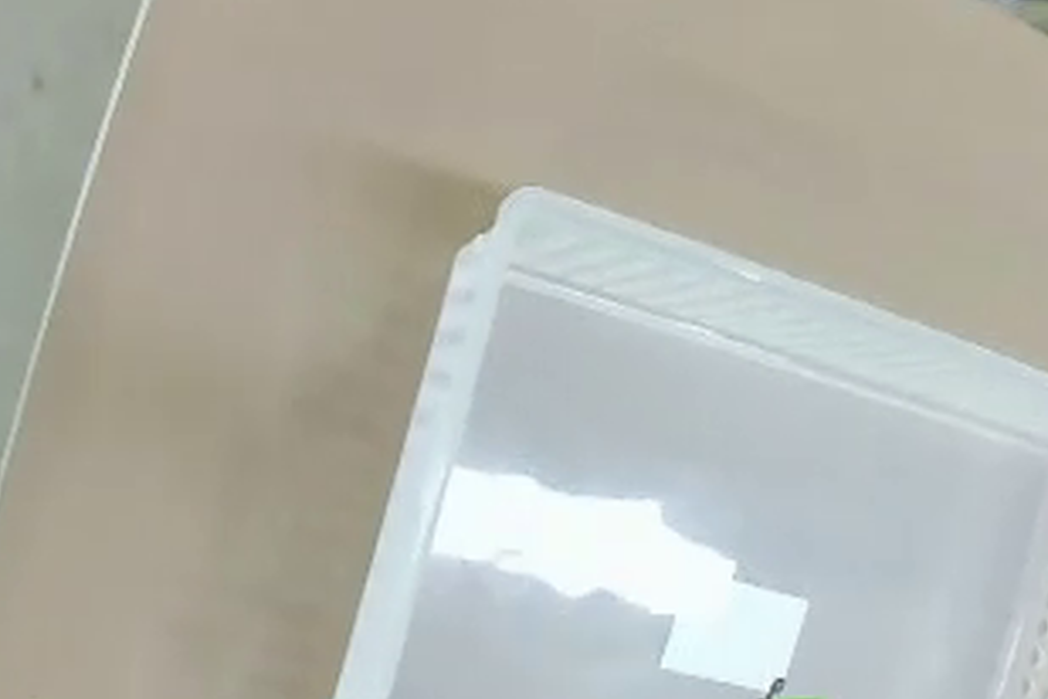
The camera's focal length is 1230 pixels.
1. Width across the small white label at (744, 643), please. (Unit: cm) Return JSON.
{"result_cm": 3.4}
